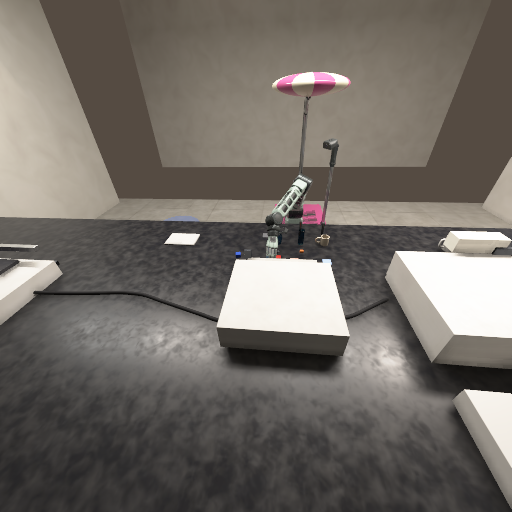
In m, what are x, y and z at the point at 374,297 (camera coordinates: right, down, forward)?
(0.603, 0.211, 1.147)

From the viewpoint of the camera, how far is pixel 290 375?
2.765 feet

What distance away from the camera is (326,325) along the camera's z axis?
86.4 centimetres

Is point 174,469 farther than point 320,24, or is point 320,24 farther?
point 320,24

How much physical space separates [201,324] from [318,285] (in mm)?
570

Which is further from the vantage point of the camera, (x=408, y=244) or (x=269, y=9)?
(x=269, y=9)

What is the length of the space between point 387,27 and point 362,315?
6300 millimetres

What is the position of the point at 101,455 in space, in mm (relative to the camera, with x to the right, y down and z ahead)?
(-459, 592, 669)

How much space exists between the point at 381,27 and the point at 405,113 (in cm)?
175.8

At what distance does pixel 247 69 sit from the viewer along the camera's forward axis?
5.093 m

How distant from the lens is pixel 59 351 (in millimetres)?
949

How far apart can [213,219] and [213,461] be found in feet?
11.034

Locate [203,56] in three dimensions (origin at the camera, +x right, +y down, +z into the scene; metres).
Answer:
(-1.173, -4.458, 5.037)

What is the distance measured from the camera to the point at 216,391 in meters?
0.804

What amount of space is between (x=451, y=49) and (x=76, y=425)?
7629 millimetres

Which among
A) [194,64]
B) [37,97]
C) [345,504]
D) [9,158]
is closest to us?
[345,504]

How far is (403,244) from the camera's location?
152.9 cm

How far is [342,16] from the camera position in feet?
14.660

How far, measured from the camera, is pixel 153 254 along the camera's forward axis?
59.58 inches

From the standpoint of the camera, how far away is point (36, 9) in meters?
2.847

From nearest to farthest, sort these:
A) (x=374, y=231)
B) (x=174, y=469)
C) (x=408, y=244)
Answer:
(x=174, y=469), (x=408, y=244), (x=374, y=231)

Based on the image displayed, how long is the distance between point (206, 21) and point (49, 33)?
10.123 feet
